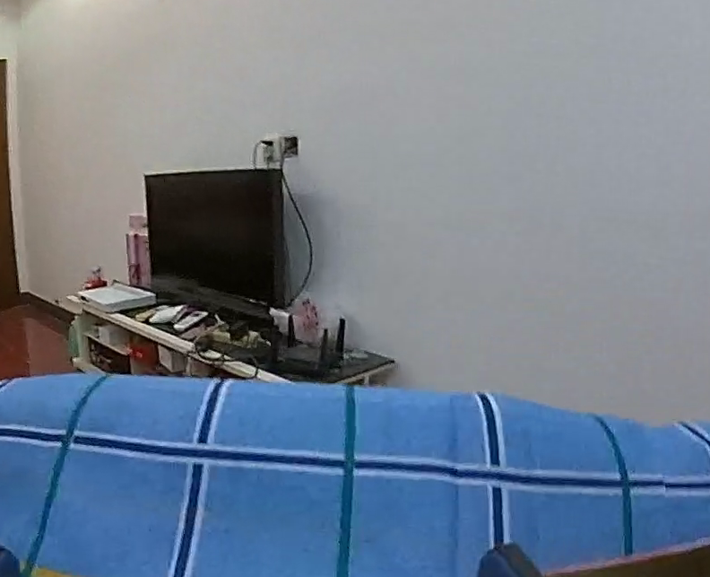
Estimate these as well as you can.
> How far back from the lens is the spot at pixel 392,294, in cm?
Approximately 159.2 cm.
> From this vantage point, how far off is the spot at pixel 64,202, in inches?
About 121.7 in.
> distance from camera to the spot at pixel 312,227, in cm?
Somewhere near 176.3 cm.
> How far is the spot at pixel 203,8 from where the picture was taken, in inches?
Estimated at 78.3 in.
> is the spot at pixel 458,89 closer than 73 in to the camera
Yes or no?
yes
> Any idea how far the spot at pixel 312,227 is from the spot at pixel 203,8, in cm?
Roughly 108.5 cm in a straight line.
